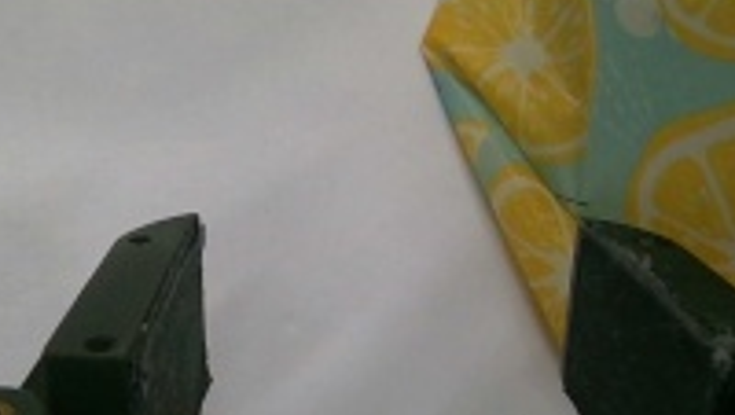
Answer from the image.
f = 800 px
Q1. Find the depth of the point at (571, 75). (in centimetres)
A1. Close to 15.8 centimetres.

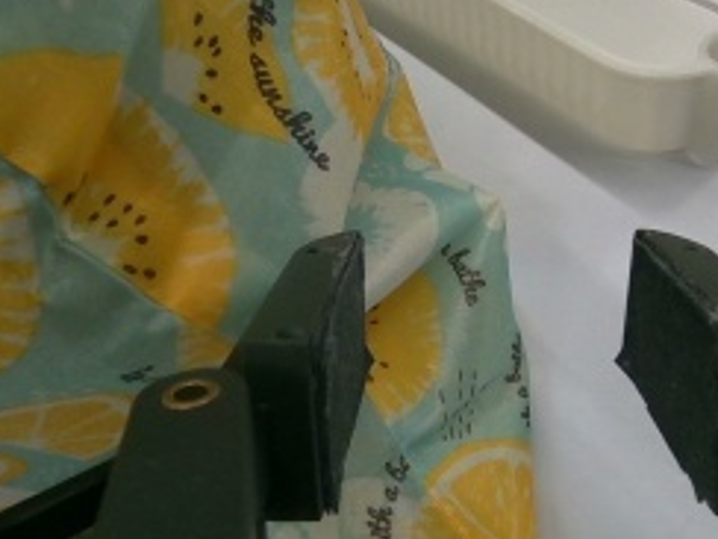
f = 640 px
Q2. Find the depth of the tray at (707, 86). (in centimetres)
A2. Close to 15.5 centimetres.

